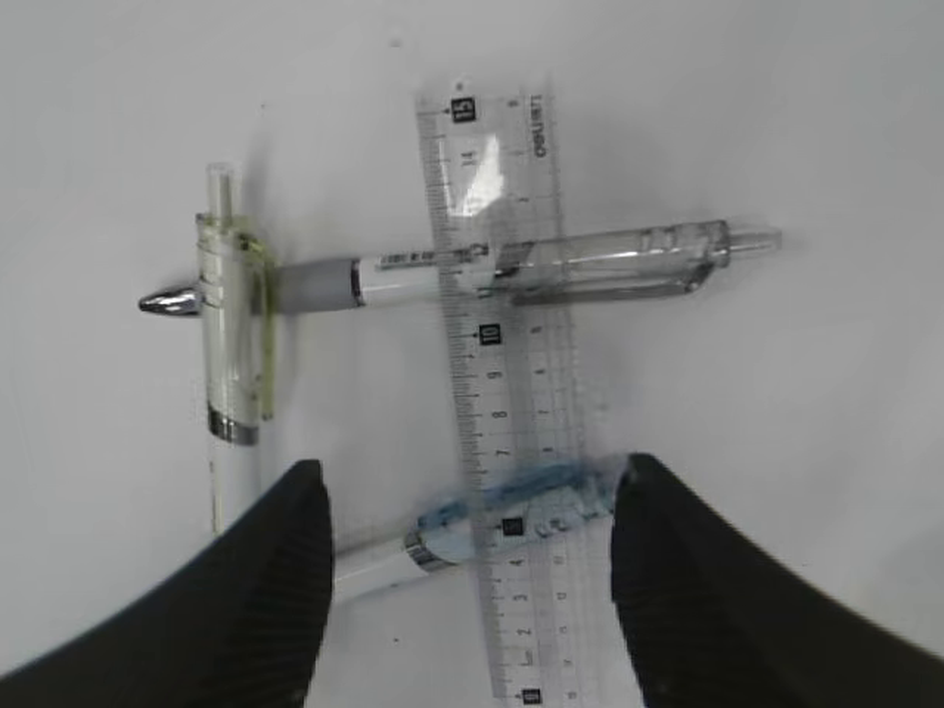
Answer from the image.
Hey, is the hand aimed at the ruler seen at (487, 143) to within about 30 millimetres? -> no
In the approach direction, what's the distance between the fingertips and the ruler seen at (487, 143)? Measure in millimeters. -> It's 67 millimetres.
